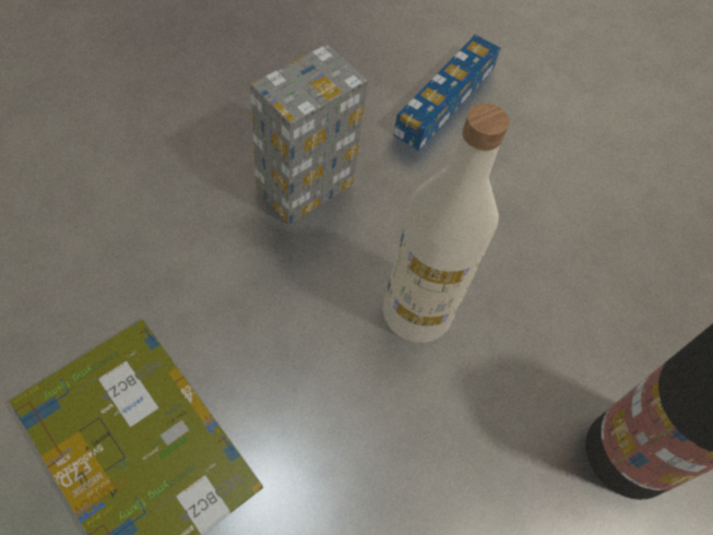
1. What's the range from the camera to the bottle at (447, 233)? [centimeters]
Around 56.8 cm
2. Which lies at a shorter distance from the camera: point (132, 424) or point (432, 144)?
Point (132, 424)
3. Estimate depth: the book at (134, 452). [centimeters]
Around 63.9 cm
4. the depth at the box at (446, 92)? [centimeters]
Around 86.9 cm
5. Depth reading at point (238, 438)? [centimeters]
Around 66.7 cm
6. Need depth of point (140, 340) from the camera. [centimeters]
Around 69.5 cm
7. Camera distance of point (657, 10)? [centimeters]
Around 104.6 cm
